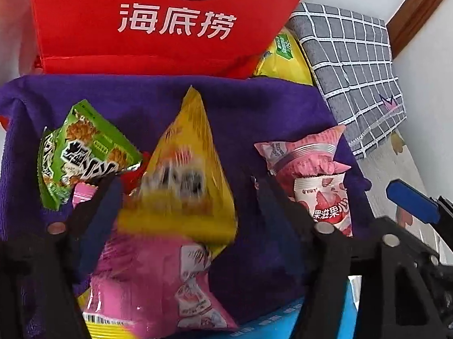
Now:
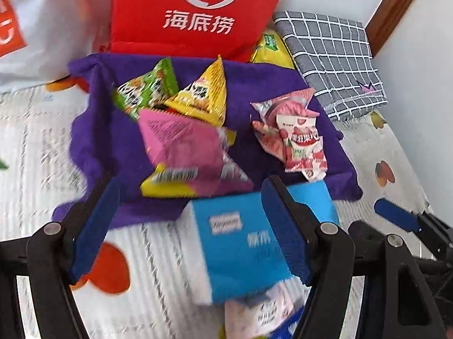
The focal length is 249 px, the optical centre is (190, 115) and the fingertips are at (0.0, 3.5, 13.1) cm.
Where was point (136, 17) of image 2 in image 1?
[71, 19]
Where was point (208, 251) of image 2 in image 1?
out of view
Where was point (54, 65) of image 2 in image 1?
out of view
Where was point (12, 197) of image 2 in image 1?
out of view
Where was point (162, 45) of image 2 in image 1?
[119, 58]
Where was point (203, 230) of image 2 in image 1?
out of view
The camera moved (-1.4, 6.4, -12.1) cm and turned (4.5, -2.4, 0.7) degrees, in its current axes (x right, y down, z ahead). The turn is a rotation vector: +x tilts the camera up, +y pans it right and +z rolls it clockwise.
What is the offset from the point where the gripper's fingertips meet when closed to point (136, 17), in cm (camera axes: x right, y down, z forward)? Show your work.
In image 1: (71, 19)
Lens distortion: too large to triangulate
Depth ≈ 28.5 cm
Right of the camera ≈ -6.7 cm
Down from the camera ≈ -12.1 cm
From the fingertips = (right, down, depth) − fingertips = (-6.7, -12.1, 28.5) − (0.0, 3.5, 13.1) = (-6.7, -15.6, 15.4) cm
Would closing now pinch that exact spot? no
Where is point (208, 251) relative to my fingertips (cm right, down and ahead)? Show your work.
In image 1: out of view, so can't triangulate
Depth ≈ 16.5 cm
Right of the camera ≈ 1.4 cm
Down from the camera ≈ 10.2 cm
From the fingertips = (right, down, depth) − fingertips = (1.4, 10.2, 16.5) − (0.0, 3.5, 13.1) = (1.4, 6.7, 3.4) cm
Would closing now pinch that exact spot? no
